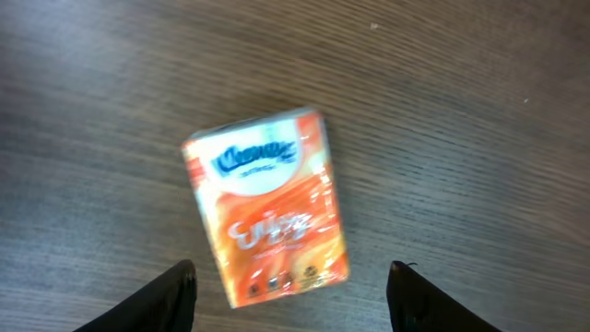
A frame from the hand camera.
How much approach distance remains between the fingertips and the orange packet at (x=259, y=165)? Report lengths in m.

about 0.030 m

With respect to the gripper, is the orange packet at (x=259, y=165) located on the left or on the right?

left

